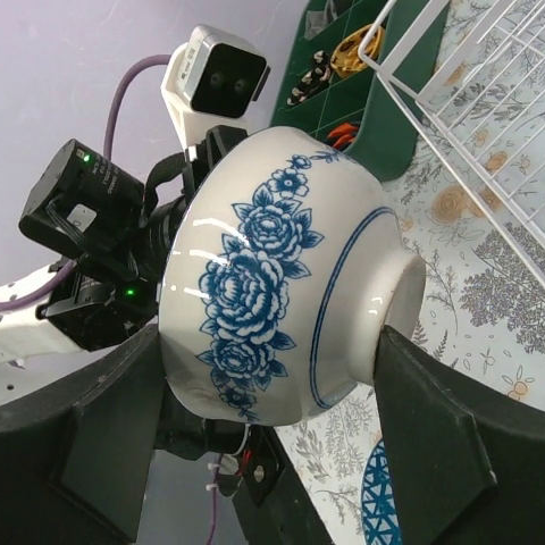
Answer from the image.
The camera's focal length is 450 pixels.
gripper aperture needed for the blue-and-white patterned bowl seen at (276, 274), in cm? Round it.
About 7 cm, judging by the image.
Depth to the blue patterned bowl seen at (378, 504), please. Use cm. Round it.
I'd estimate 32 cm.
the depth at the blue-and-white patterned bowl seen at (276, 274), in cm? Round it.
Around 12 cm.
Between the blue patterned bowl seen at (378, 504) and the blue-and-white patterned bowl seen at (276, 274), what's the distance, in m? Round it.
I get 0.27 m.
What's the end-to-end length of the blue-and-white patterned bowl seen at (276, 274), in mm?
Roughly 94 mm at its longest.
